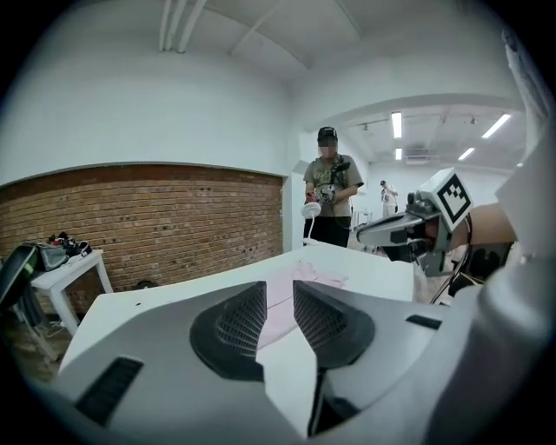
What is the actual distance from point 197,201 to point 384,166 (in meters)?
6.766

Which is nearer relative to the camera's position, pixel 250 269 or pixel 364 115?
pixel 250 269

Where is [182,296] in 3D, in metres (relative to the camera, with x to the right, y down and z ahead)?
(-0.284, 0.232, 0.304)

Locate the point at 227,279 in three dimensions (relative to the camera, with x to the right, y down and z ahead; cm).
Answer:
(-18.9, 22.2, 43.8)

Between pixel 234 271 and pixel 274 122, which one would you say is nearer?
pixel 234 271

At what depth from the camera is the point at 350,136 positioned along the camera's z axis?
328.9 cm

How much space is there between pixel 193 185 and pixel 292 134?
145.5cm

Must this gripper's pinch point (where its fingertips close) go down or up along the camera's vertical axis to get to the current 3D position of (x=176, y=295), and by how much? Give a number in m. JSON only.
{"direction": "down", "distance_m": 0.181}

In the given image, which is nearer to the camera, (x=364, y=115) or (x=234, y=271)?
(x=234, y=271)

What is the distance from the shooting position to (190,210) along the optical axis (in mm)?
1138

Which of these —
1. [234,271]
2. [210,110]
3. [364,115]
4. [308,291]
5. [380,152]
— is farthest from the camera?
[380,152]

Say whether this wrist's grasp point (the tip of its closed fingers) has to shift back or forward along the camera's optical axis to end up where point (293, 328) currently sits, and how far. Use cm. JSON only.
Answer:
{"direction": "forward", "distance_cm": 12.6}

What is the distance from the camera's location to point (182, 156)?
937mm

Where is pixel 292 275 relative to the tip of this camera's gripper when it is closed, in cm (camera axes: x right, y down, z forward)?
(4.4, 16.0, 36.3)

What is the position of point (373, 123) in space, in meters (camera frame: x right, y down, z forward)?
(2.451, -2.448, 2.487)

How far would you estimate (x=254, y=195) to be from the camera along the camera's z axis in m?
1.628

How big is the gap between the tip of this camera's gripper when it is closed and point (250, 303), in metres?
0.038

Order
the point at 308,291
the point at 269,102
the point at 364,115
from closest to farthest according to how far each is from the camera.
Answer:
the point at 308,291 → the point at 364,115 → the point at 269,102

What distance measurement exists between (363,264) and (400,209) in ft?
20.202

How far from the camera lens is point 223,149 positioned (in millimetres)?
1180

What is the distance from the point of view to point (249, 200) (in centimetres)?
158.6

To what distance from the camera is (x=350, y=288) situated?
38.3 cm

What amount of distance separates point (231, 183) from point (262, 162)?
18.19 inches

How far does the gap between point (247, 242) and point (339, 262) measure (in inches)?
48.85

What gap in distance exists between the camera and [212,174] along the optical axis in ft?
4.087

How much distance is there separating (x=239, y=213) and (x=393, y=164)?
254.97 inches

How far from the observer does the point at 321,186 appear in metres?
1.212
